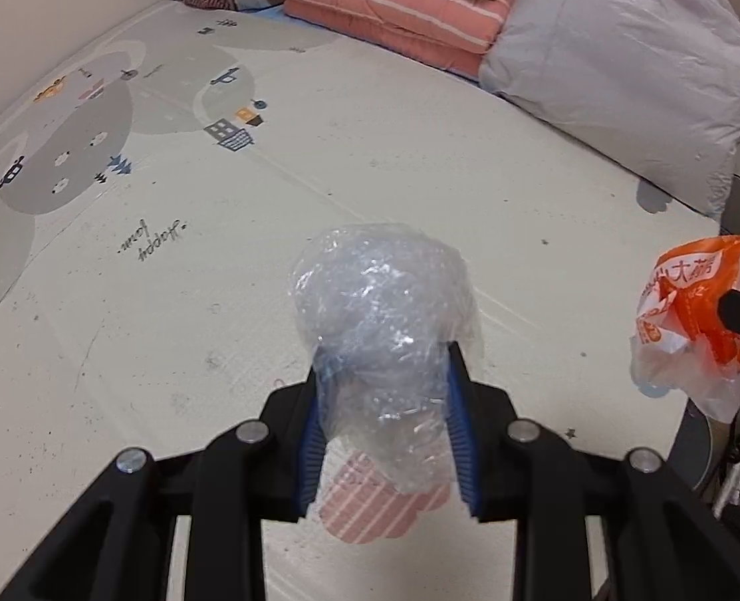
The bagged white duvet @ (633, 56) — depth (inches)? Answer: 17.0
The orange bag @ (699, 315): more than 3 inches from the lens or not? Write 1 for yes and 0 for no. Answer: 1
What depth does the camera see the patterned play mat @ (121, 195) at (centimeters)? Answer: 57.3
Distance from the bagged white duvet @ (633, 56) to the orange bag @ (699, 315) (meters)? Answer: 0.538
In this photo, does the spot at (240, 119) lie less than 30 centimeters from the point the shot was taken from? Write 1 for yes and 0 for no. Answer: 0
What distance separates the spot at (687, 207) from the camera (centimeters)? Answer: 54.6
